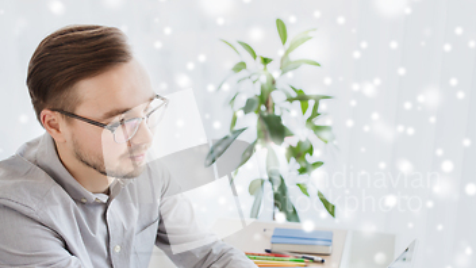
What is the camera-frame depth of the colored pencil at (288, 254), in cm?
126.6
